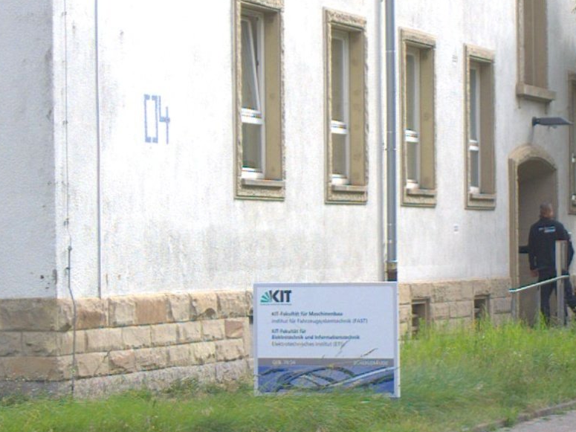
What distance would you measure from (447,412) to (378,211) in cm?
941

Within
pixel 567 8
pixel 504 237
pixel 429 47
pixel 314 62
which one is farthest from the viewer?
pixel 567 8

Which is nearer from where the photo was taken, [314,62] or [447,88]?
[314,62]

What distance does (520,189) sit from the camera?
36.9 m

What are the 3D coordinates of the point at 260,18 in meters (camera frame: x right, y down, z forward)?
(-0.29, -2.08, 27.22)

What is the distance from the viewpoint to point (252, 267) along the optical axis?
26.9m

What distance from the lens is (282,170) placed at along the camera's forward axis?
2841 cm

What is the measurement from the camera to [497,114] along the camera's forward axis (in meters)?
36.6

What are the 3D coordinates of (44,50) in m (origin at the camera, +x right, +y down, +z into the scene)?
(-2.21, -1.49, 23.05)

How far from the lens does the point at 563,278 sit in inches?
1501

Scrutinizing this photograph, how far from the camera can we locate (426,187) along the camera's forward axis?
107 ft

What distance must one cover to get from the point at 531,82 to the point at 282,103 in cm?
990

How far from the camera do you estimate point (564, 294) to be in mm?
35784

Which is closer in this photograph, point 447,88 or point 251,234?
point 251,234

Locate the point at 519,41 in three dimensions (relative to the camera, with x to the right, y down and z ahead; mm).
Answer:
(3333, -2493, 36995)

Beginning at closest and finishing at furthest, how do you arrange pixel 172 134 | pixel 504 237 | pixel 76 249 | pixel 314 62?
pixel 76 249 < pixel 172 134 < pixel 314 62 < pixel 504 237

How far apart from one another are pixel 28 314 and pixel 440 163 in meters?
11.9

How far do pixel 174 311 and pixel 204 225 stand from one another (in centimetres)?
119

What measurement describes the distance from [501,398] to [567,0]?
17081mm

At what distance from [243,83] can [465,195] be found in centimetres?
809

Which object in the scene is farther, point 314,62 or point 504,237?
point 504,237

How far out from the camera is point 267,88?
93.4 feet

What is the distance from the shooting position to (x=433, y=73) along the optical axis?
1339 inches
